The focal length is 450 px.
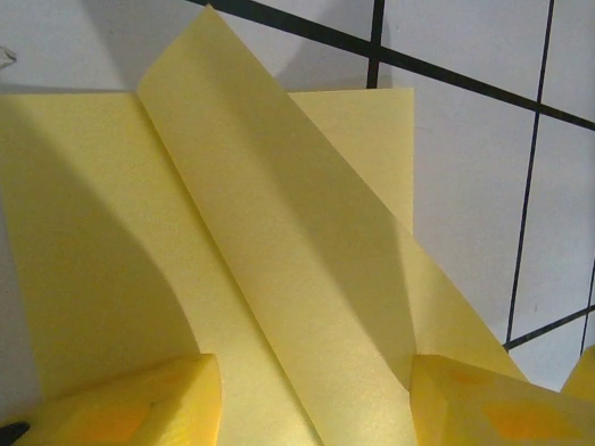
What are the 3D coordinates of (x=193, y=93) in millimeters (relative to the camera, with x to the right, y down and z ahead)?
(-18, -23, 80)

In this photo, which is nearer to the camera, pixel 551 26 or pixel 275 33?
pixel 275 33

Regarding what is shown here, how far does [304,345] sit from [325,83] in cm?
6.0

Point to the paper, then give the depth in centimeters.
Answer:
(274, 233), 8.9 centimeters

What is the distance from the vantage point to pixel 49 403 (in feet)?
0.233

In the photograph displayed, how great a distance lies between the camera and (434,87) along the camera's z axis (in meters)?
0.131

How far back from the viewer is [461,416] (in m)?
0.067

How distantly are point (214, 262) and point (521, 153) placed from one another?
0.137 meters

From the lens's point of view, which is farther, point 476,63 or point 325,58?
point 476,63

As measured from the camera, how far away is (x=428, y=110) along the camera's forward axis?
0.131 meters

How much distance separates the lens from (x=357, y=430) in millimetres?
106

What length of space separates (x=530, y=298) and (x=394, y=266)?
138 mm

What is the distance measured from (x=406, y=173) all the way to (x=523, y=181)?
77 millimetres

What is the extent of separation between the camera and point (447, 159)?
0.463ft

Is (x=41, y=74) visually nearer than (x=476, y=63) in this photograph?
Yes

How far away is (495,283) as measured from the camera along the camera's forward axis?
17.4 cm

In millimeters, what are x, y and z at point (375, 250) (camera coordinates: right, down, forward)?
(16, 6, 93)

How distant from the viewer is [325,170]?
0.292 feet
